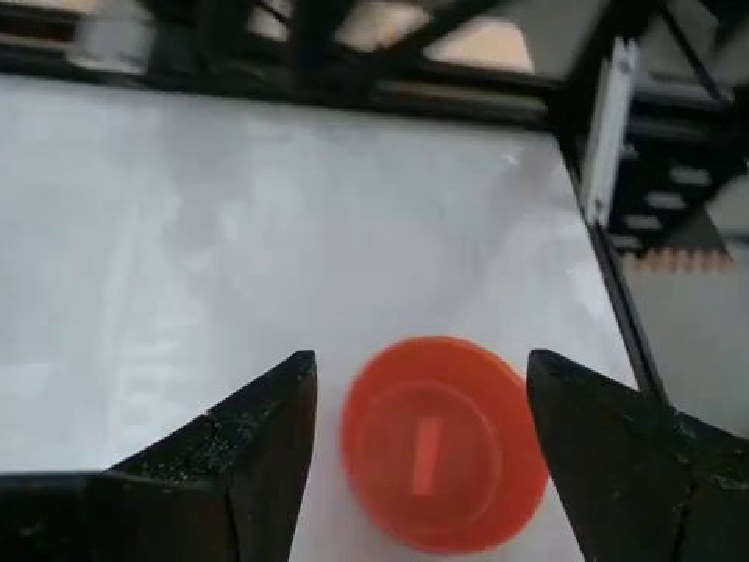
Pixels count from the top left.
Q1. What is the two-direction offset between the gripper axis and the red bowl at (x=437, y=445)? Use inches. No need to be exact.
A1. Right by 1 in; down by 6 in.

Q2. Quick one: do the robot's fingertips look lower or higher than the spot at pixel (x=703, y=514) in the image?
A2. Higher.

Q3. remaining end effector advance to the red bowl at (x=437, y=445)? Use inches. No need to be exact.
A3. Approximately 7 in.

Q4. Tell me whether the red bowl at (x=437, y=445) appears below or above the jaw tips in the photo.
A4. Below.

